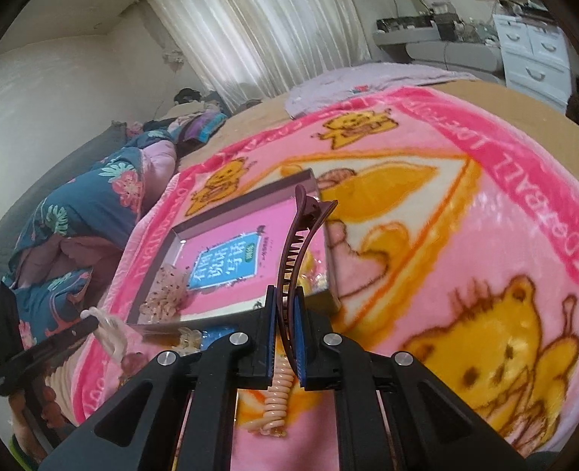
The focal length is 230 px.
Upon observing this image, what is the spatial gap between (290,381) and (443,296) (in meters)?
0.15

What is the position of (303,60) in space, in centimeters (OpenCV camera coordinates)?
(16.7, -197.5, 207.4)

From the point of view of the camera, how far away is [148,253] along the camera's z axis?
0.49 metres

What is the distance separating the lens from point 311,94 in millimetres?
959

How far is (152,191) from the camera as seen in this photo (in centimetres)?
72.4

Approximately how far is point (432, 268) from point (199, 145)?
1.34 m

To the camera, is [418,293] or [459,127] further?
[459,127]

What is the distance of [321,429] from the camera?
129 mm

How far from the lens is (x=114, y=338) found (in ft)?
0.65

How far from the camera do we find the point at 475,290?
0.15 meters

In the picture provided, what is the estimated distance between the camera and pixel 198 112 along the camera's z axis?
192.4 centimetres

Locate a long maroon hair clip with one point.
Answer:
[300, 245]

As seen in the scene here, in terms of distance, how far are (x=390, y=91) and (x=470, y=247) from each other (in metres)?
0.65

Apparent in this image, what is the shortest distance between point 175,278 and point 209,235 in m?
0.12

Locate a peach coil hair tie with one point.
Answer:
(275,400)

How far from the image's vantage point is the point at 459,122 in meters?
0.33

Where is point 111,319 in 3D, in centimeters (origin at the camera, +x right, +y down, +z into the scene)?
(-21.7, 10.3, 20.7)

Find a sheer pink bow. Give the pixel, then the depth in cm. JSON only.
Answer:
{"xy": [165, 290], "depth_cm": 29.8}

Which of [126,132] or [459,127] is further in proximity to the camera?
[126,132]

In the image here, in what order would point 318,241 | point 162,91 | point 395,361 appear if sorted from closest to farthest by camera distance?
point 395,361 → point 318,241 → point 162,91
